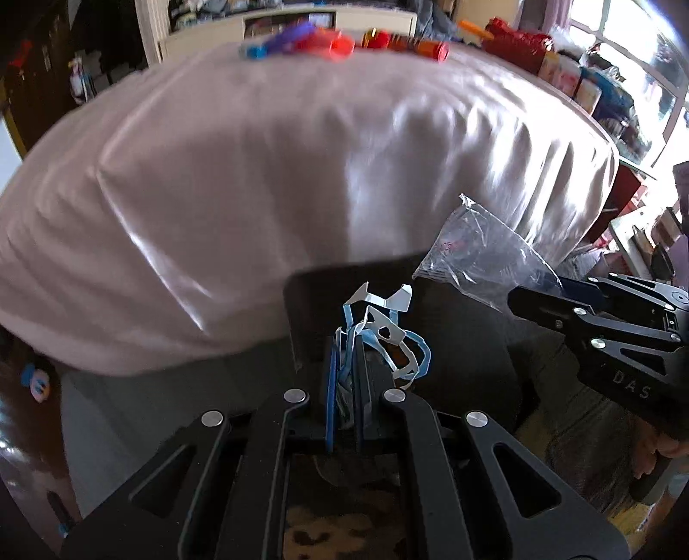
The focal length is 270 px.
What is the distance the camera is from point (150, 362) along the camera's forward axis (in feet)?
0.881

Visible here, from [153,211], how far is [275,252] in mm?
103

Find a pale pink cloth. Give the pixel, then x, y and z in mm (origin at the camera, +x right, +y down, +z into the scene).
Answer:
(258,172), at (-53, -64, 146)

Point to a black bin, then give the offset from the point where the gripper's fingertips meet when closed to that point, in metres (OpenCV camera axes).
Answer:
[310,293], offset (-0.031, -0.020, 0.104)

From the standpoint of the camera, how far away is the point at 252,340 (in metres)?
0.297

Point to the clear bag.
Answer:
(473, 254)

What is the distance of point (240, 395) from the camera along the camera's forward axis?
1.168ft

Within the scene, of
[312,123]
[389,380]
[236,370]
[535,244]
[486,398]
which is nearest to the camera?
[389,380]

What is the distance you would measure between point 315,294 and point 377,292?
0.057 metres

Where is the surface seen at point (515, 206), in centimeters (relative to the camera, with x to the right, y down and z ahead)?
(17.4, -7.3, 22.6)

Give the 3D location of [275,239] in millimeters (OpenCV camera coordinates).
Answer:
(-53, -29, 198)

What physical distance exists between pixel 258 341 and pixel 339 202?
0.669 ft

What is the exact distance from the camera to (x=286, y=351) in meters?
0.387

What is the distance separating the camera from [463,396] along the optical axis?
19.6 cm

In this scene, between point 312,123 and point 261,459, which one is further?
point 312,123

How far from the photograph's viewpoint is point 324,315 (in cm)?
22.5

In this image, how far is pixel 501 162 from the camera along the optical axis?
180 mm

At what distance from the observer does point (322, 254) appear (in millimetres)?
229

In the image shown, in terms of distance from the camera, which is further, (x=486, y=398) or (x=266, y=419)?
(x=486, y=398)

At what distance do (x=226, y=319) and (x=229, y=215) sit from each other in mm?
128
